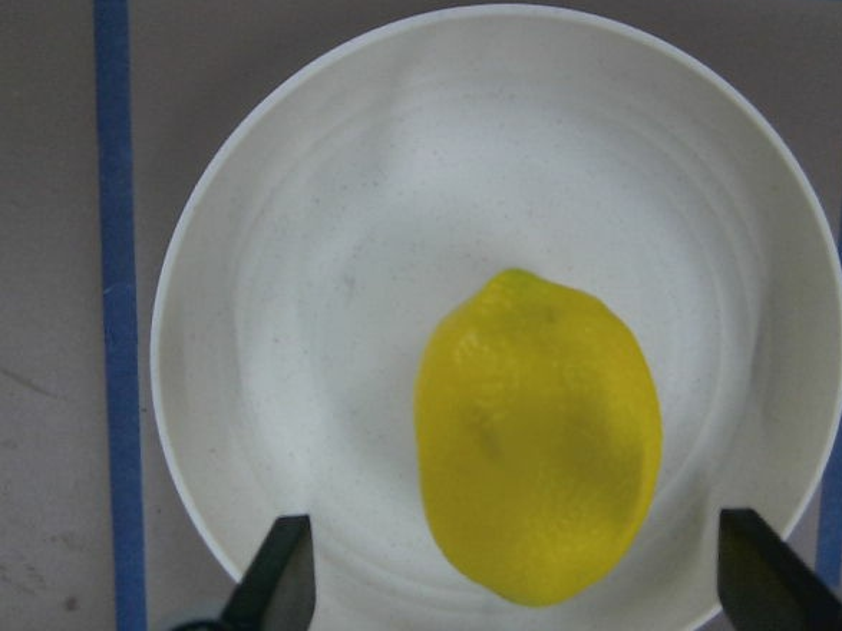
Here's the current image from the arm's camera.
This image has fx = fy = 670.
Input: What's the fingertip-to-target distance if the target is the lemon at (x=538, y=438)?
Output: 2.7 centimeters
